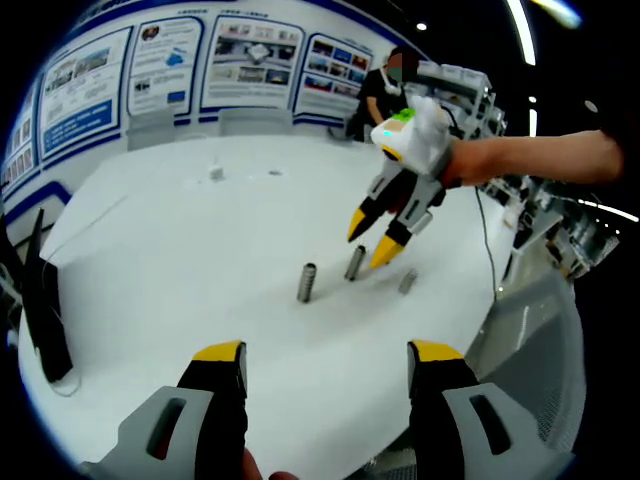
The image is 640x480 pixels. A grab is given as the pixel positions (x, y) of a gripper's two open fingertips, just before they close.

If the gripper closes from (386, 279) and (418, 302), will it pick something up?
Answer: No

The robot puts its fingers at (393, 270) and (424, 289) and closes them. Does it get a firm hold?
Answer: Yes

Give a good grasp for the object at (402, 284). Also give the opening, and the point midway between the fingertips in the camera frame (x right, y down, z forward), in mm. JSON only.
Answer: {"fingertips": [[400, 274], [417, 285]], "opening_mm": 34, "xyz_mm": [139, 57, 320]}

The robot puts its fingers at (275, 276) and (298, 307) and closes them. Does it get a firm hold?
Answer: No

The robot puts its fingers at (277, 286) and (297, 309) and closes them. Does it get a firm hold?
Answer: No

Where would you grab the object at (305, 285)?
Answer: [[290, 281], [321, 288]]

